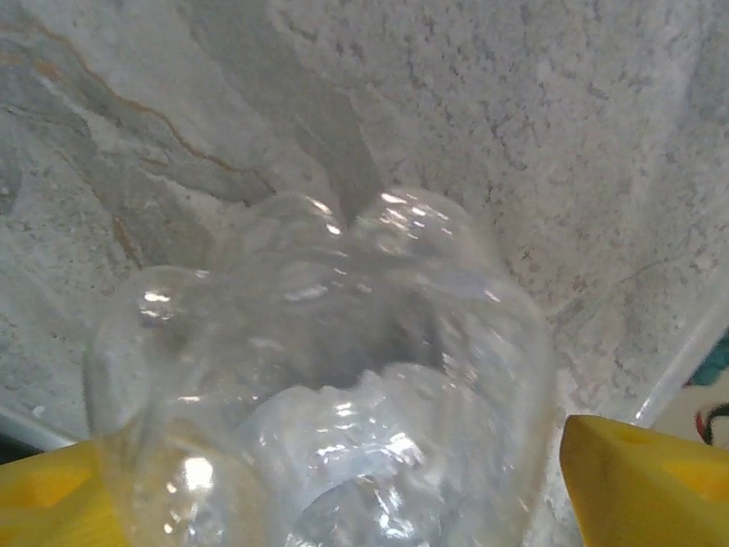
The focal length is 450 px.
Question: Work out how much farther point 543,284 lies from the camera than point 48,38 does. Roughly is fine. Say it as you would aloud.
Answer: Three centimetres

